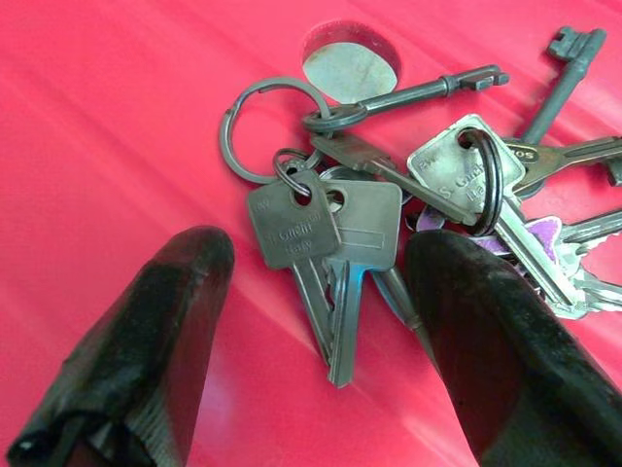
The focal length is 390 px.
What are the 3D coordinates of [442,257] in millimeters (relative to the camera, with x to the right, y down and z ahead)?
(31, 6, 90)

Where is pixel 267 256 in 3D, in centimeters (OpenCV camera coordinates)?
(-1.1, 0.7, 10.6)

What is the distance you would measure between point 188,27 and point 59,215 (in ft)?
0.239

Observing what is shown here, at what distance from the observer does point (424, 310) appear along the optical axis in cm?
9.5

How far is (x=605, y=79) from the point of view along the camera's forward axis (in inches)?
4.86

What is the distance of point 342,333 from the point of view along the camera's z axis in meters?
0.098

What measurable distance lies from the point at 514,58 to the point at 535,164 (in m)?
0.043

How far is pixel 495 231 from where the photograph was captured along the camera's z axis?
0.098 m

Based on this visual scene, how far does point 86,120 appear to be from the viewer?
4.81 inches

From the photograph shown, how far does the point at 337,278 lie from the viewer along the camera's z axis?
3.99 inches

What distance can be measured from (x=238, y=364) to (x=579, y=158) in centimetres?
11.1

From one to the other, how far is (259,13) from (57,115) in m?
0.073

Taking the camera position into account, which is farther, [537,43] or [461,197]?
[537,43]

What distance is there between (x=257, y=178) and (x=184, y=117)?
0.107ft

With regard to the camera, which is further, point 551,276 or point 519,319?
point 551,276

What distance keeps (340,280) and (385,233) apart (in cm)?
1.7

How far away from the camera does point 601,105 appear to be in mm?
122

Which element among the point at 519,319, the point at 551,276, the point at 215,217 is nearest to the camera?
the point at 519,319

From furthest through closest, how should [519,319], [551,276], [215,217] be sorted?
[215,217] > [551,276] > [519,319]

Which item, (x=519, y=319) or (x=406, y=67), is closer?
(x=519, y=319)

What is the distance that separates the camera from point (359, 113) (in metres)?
0.111

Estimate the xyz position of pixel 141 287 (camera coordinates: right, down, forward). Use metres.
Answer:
(-0.029, 0.010, 0.067)

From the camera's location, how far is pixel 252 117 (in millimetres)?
121
